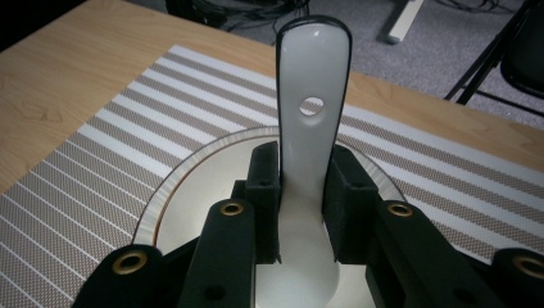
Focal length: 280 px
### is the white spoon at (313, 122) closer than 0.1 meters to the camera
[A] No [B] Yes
B

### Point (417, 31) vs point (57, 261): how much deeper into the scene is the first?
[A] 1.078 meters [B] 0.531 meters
A

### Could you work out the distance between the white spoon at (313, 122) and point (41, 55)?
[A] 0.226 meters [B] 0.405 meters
B

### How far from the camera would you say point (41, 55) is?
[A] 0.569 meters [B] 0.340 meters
B

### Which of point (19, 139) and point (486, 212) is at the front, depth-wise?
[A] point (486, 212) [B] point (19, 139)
A

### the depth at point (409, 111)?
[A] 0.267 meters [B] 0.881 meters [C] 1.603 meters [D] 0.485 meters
A

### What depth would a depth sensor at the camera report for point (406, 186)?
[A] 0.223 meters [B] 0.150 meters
A

